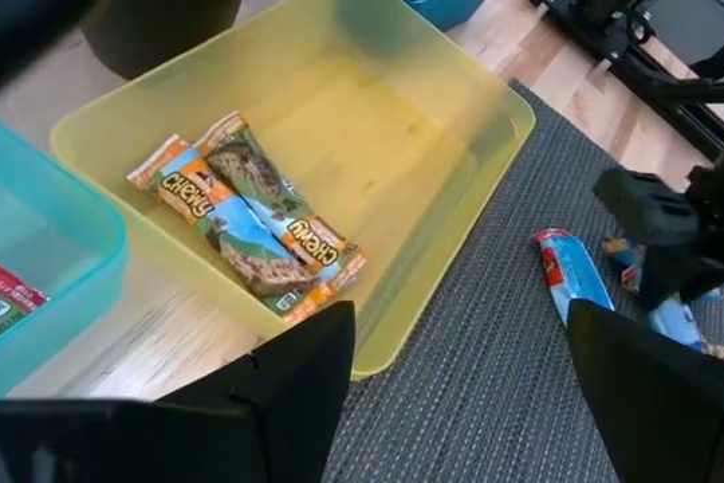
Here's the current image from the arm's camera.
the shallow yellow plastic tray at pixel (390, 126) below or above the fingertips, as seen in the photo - above
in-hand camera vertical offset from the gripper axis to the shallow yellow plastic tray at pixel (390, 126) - up by 25mm
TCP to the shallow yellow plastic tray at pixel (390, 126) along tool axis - 281mm
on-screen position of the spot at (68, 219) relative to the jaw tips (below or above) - above
